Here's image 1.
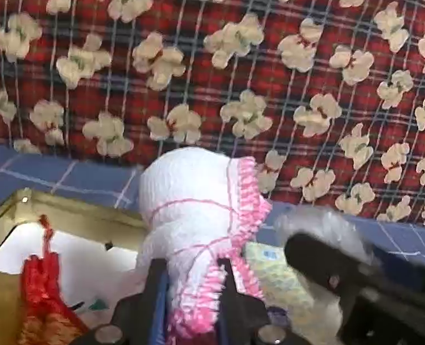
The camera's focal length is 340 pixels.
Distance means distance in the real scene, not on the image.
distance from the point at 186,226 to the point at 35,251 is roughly 0.217m
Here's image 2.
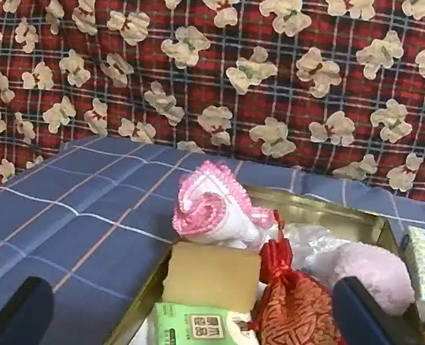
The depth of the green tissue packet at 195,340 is 0.191m.
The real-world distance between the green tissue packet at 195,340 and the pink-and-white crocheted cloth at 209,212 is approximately 0.094m.
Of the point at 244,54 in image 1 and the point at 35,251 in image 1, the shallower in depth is the point at 35,251 in image 1.
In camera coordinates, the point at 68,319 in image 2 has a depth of 0.225m.
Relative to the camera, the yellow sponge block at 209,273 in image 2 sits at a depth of 0.221m.
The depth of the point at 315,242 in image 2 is 0.289m.
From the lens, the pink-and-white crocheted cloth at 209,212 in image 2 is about 0.249m away.
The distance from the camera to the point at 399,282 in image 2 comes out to 0.216m.
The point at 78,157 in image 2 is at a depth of 0.515m.
